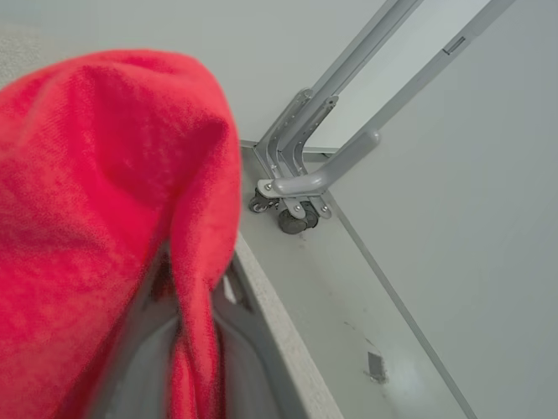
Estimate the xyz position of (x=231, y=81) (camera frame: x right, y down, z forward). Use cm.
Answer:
(-8.8, -23.6, 75.8)

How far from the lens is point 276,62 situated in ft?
2.588

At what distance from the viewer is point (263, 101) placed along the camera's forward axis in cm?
85.6

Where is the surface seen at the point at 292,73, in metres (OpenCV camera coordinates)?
(0.024, -0.267, 0.836)

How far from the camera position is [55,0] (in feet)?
1.578

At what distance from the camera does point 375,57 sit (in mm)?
951

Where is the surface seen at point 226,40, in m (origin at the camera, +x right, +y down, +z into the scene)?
(-0.087, -0.279, 0.685)

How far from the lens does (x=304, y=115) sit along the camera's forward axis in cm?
96.9

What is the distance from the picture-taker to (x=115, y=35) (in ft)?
1.841

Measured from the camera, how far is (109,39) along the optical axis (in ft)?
1.836

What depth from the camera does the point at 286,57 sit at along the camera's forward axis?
0.794 m

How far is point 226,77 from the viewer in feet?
2.438
